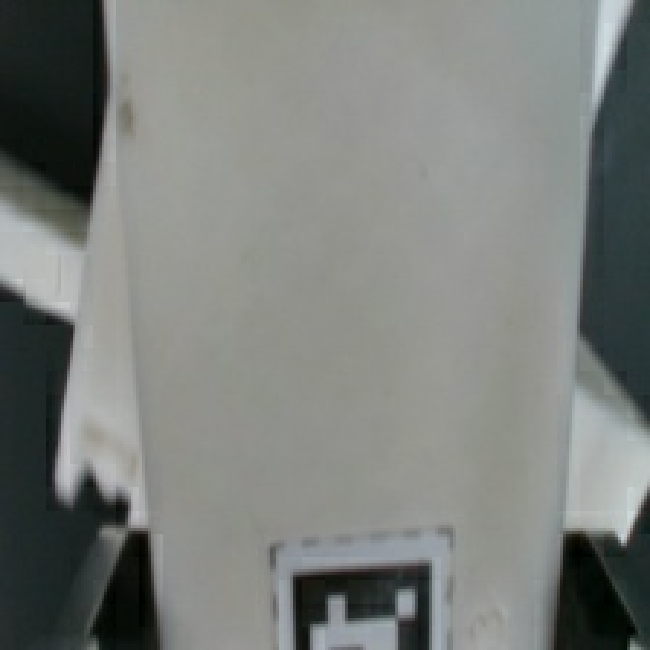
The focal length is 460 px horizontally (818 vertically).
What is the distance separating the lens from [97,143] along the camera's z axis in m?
0.227

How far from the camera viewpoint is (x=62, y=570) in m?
0.274

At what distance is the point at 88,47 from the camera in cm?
21.9

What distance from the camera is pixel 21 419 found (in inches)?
10.08

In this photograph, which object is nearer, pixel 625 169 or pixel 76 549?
pixel 625 169

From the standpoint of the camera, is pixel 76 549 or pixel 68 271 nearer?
pixel 68 271

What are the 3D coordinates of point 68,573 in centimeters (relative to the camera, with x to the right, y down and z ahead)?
(-15.6, 8.5, 27.5)

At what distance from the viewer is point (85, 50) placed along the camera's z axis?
0.719 ft

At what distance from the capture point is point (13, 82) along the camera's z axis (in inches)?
8.79

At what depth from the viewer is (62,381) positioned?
25.0 cm

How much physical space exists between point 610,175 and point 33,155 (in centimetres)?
28.1

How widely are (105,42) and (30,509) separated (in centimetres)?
16.0

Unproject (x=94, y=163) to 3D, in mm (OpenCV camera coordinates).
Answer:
(-117, -44, 229)

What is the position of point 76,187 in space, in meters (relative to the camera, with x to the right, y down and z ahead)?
(-0.127, -0.038, 0.231)

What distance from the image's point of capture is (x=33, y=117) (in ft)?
0.741

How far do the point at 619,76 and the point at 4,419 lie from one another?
13.03 inches

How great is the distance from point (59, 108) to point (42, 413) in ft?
0.316

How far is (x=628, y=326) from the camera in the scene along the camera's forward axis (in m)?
0.232

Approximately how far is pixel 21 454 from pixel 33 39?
129 millimetres
